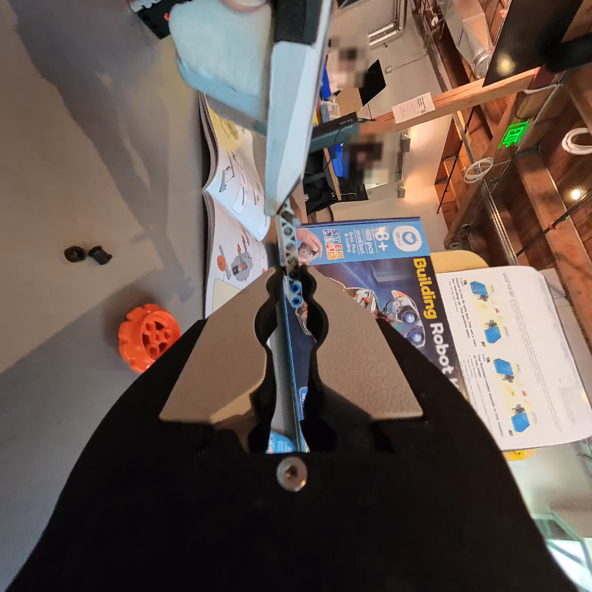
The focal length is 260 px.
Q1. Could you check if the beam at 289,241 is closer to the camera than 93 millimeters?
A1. No

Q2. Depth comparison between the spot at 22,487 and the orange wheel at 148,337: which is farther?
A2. orange wheel at 148,337

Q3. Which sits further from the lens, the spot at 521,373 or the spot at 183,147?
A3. spot at 521,373

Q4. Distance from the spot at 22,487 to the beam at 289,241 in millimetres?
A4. 144

